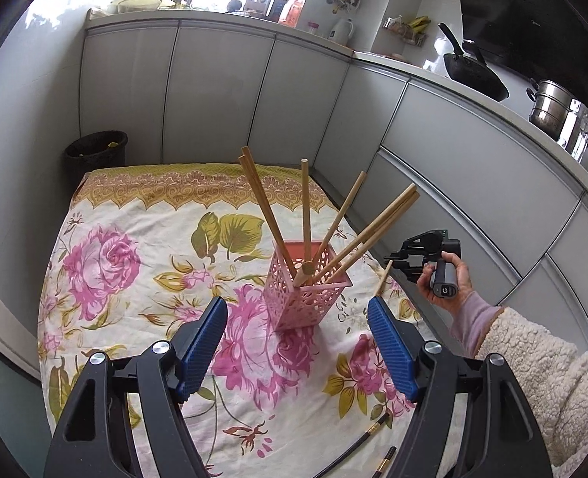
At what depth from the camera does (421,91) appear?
654mm

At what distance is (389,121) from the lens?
81.5 cm

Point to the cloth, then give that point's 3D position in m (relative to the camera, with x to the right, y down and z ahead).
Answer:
[117, 219], at (-0.314, -0.035, 0.341)

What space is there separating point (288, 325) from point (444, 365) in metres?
0.251

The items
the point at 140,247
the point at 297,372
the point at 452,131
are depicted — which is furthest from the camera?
the point at 452,131

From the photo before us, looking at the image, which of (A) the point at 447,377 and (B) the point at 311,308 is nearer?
(A) the point at 447,377

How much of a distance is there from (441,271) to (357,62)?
104.4cm

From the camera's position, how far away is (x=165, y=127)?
0.819 metres

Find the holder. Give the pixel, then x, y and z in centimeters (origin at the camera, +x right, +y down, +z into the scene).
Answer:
[309,289], at (1.6, 5.2, 24.5)

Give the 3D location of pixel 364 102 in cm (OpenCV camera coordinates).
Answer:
(31.2, -60.5, 90.8)

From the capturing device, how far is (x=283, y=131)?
1.091 meters

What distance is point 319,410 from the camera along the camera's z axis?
231 mm

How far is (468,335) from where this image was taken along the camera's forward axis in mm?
271

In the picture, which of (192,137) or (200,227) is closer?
(200,227)

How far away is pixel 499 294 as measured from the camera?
50.6 centimetres

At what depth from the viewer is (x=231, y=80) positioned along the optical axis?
2.634 feet

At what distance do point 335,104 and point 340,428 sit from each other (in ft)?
4.146

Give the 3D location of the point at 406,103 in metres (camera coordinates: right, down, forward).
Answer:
(0.421, -0.512, 0.722)

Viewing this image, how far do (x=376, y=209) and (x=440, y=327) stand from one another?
1.768 ft

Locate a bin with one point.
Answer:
(96,151)
